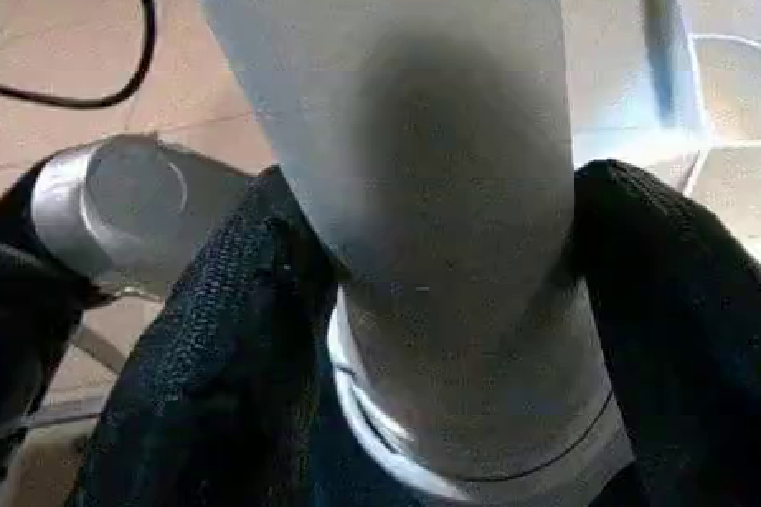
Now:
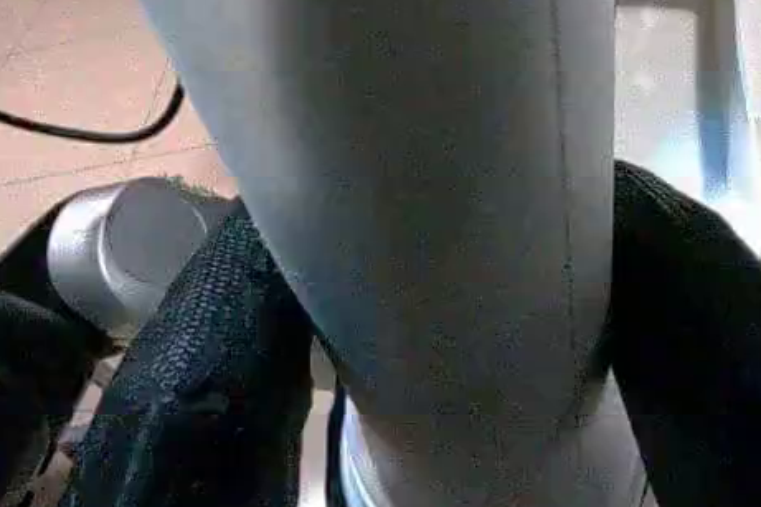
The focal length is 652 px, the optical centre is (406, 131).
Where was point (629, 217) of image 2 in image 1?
on the gripper
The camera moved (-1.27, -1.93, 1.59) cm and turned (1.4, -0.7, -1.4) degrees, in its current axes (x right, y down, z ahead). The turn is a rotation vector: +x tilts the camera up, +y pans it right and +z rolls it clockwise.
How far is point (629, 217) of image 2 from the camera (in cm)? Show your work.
Same point in image 1: it moves with the camera, so can't triangulate
Depth ≈ 8.3 cm
